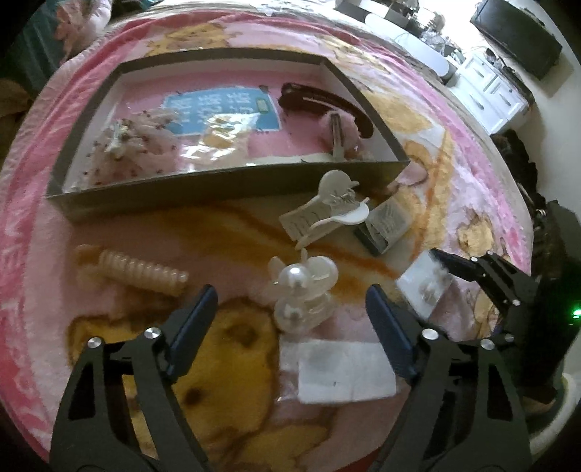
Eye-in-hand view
<question>Where along the depth axis is the pearl clip near (x=301, y=291), counting from the camera? Use a full sentence.</question>
<answer>As far as I can tell, the pearl clip near (x=301, y=291) is 107 millimetres from the camera.</answer>
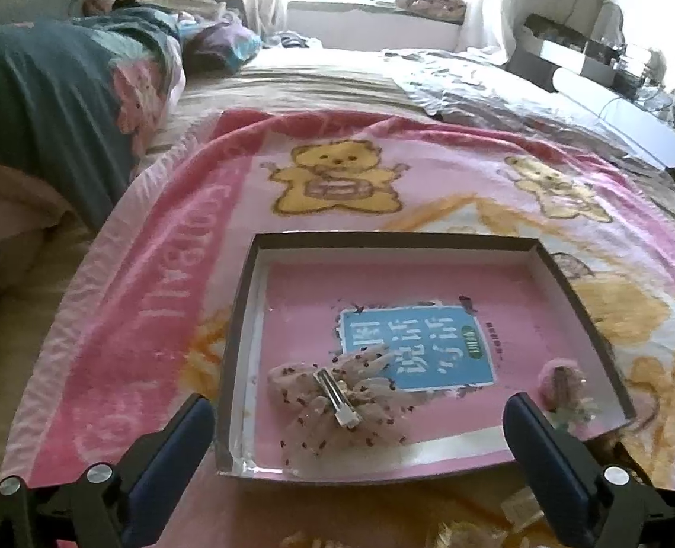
<question>Where along the depth axis is the small pink fuzzy clip near (x=565, y=385), counting from the camera? Use a full sentence.</question>
<answer>As far as I can tell, the small pink fuzzy clip near (x=565, y=385) is 231 millimetres from the camera.</answer>
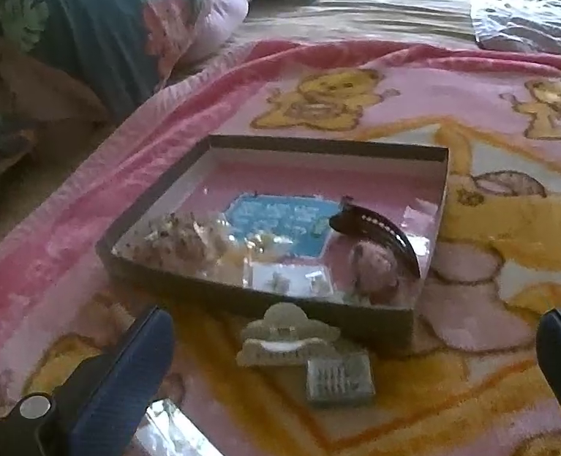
<question>Where along the depth axis is the small grey comb near (x=338, y=378), counting from the camera? Use a full sentence.</question>
<answer>As far as I can tell, the small grey comb near (x=338, y=378) is 280 millimetres from the camera.</answer>
